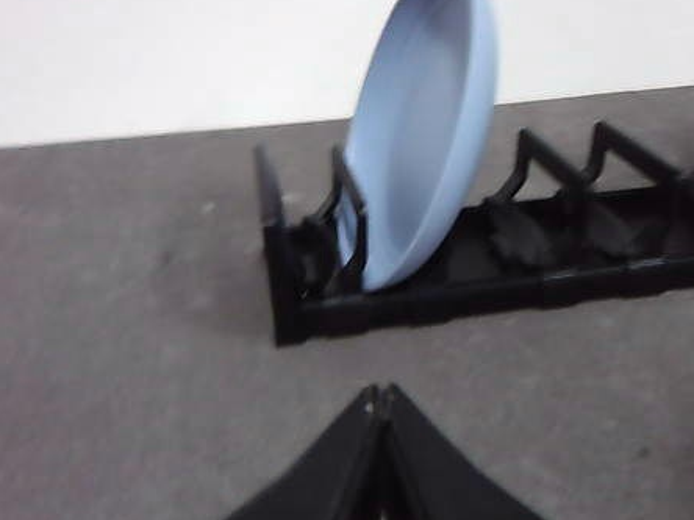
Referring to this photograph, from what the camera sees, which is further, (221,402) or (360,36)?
(360,36)

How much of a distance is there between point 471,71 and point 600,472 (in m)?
0.191

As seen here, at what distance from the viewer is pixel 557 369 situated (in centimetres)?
37.1

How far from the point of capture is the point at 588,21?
76.4 cm

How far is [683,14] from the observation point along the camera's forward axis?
0.778 meters

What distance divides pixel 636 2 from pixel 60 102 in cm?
60.8

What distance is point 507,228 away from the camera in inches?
18.51

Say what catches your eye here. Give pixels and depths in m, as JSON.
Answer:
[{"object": "rack", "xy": [525, 266], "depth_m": 0.436}]

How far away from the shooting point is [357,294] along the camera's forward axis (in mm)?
406

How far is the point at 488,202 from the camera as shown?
499 mm

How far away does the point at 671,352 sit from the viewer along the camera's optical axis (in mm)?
380

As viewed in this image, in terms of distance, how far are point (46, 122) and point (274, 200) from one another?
1.371 feet

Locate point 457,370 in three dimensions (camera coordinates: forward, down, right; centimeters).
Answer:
(37.4, 5.9, 5.9)

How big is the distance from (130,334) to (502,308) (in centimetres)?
21.8

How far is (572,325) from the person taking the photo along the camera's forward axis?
0.405 metres

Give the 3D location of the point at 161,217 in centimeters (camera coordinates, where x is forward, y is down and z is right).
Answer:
(55.4, -3.2, -14.2)

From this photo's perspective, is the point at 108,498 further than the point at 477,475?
Yes

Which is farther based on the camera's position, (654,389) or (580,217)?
(580,217)
